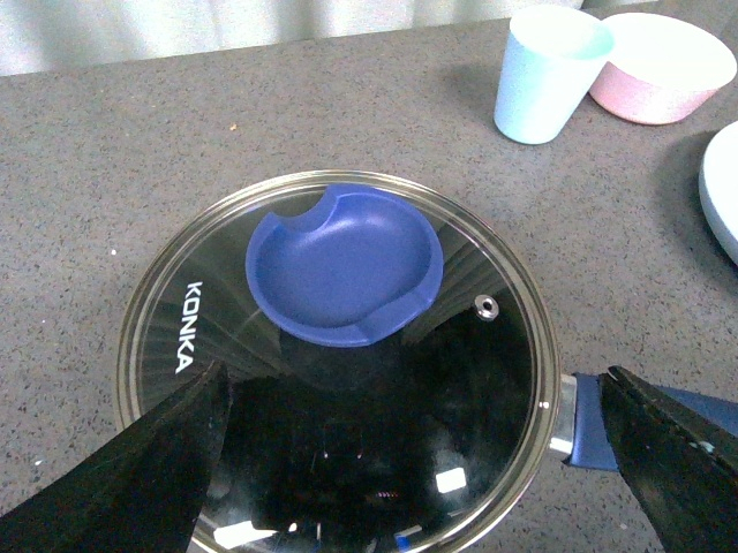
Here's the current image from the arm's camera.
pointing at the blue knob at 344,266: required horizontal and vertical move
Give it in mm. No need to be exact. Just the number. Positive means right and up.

(-16, 0)

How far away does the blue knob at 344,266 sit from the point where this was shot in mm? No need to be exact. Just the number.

148

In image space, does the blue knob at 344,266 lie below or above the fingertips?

above

